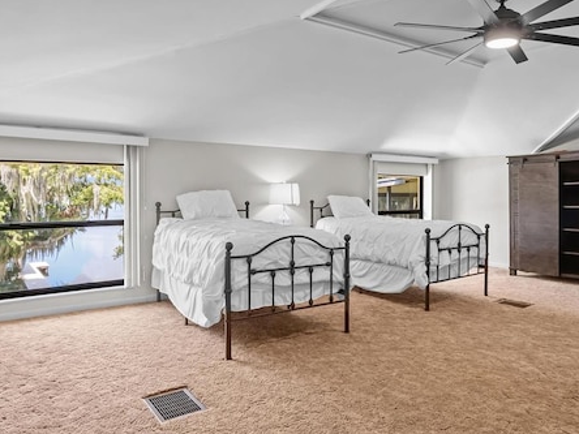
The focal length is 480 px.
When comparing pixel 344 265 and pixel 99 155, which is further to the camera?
pixel 99 155

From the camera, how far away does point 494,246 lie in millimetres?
7331

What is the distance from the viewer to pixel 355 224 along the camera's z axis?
5.60 m

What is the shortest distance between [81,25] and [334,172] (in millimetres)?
4259

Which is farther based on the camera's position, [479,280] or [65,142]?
[479,280]

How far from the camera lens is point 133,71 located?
4081 mm

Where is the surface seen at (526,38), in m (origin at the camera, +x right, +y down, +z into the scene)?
(1.60, -1.21, 3.16)

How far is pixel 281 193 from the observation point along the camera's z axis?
5823mm

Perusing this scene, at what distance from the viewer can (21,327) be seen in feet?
14.1

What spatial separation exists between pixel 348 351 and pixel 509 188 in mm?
4471

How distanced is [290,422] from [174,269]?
89.8 inches

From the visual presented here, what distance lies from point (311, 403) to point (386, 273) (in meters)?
2.70

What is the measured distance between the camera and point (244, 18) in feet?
10.9

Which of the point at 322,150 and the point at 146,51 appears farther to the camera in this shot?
the point at 322,150

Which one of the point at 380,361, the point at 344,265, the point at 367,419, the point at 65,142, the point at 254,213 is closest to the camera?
the point at 367,419

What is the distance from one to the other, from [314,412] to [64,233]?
393 centimetres

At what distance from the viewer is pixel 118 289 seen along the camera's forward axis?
5.18 m

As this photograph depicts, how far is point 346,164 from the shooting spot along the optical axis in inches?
268

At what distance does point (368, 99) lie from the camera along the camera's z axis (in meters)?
5.43

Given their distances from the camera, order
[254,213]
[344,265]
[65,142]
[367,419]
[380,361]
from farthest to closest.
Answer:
[254,213] > [65,142] > [344,265] > [380,361] > [367,419]

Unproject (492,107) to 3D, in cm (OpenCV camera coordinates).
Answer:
(255, -138, 588)

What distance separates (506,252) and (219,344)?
5.26 meters

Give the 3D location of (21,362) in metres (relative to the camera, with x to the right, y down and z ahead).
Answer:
(-1.81, 1.00, 3.39)
